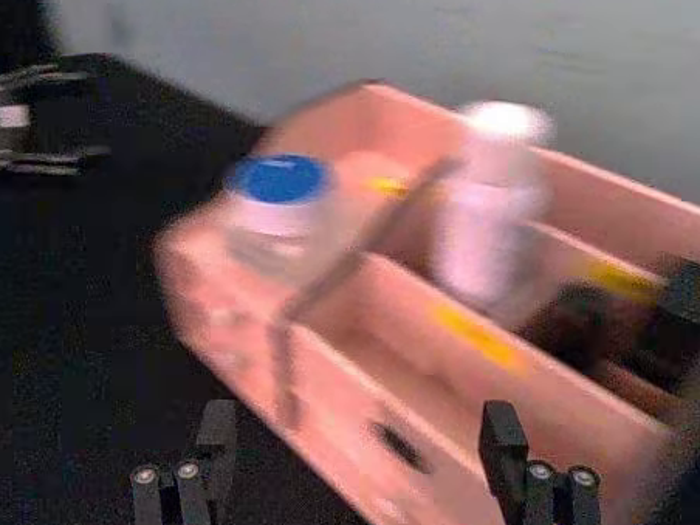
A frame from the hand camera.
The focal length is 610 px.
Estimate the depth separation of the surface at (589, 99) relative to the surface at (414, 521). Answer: My estimate is 9.5 centimeters.
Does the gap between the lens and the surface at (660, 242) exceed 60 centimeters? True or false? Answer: false
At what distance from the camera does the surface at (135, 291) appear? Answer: Looks like 46.6 centimeters.
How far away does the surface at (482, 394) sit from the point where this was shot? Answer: It's 31.3 centimeters away.
